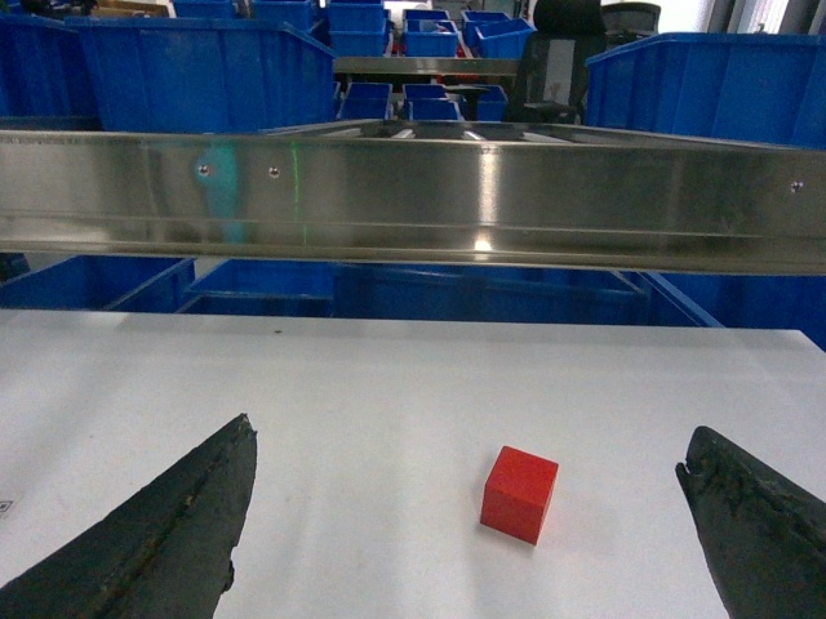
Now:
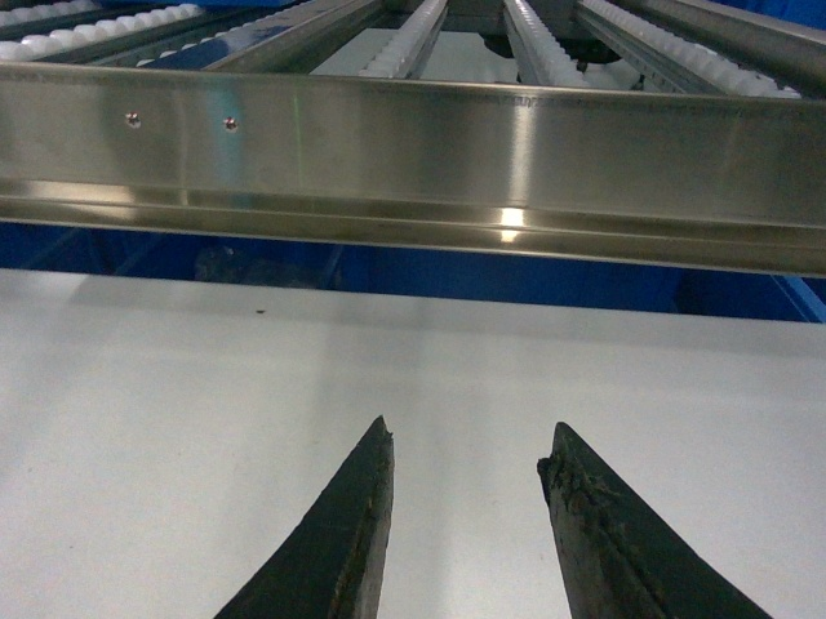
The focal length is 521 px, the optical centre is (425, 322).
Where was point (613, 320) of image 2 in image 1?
[565, 332]
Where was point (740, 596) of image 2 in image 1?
on the gripper
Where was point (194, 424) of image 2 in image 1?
[226, 404]
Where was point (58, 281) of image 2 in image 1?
[106, 317]
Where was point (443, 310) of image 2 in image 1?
[427, 328]
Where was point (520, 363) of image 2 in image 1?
[492, 359]
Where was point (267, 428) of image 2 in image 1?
[287, 405]
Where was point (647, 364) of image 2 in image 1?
[593, 358]
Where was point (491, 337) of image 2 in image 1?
[467, 344]
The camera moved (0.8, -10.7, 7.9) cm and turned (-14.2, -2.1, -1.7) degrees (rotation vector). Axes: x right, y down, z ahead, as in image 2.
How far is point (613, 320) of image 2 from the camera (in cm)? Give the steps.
Match in image 1: (565, 332)
Lens distortion: small
Corrected for the turn = (565, 332) rotated by (14.2, 2.1, 1.7) degrees = (591, 205)
Disparity in y = 205 - 320 = -115 px
Pixels from centre = 205 - 322 = -117 px
Depth = (focal length * move down - pixels from centre * move ahead) / disparity = (521 * (-10.7) - (-117) * 7.9) / (-115) = (-5574.7 - (-924.3)) / (-115) = -4650.4 / (-115) = 40.4 cm
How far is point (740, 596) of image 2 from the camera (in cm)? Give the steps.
Match in image 1: it moves with the camera, so can't triangulate
Depth ≈ 6.2 cm
